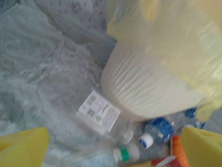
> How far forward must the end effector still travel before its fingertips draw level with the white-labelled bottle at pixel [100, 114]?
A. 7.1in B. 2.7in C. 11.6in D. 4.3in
A
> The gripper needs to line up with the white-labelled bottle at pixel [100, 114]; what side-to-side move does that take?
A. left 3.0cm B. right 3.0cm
A
